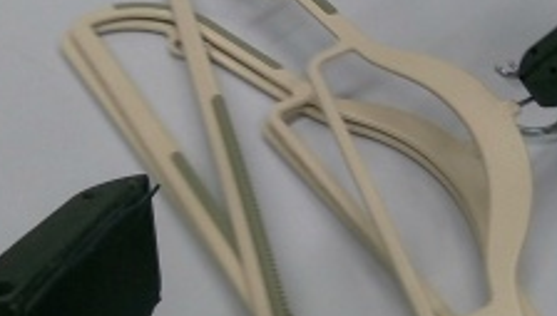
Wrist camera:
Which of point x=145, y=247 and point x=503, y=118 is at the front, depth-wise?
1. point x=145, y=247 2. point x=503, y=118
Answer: 1.
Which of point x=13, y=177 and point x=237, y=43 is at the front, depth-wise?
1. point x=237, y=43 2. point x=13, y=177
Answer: 2.
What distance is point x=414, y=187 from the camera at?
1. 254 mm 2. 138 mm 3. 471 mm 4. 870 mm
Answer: 1.
